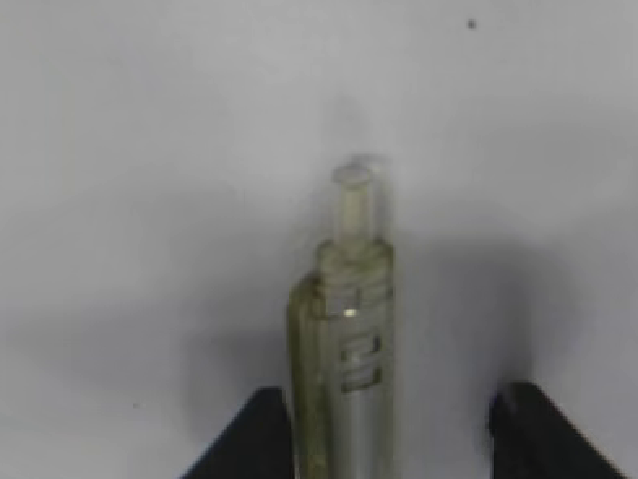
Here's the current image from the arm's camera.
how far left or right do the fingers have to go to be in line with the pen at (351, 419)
0.005 m to the left.
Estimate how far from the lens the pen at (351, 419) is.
0.113 m.
